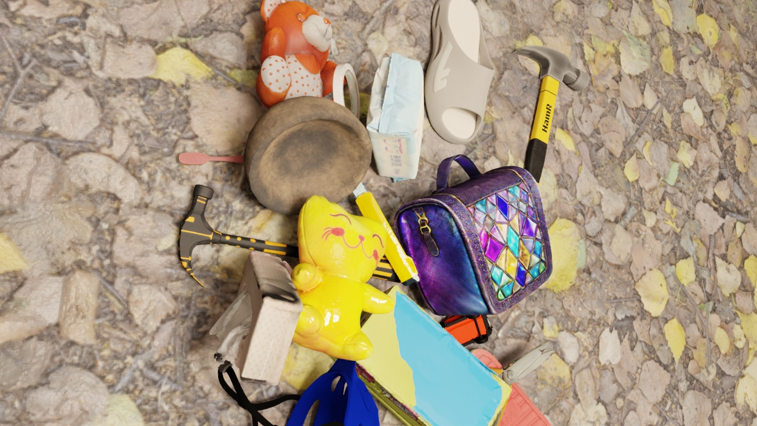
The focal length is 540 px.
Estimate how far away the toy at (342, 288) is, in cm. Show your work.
Edge pixels: (351, 214), (334, 358)
True span: about 17.9 cm
Span in the image = sqrt((351 - 334)^2 + (358 - 214)^2) = 145 px
Depth = focal length * true span / span in the image = 540 * 17.9 / 145 = 66.7 cm
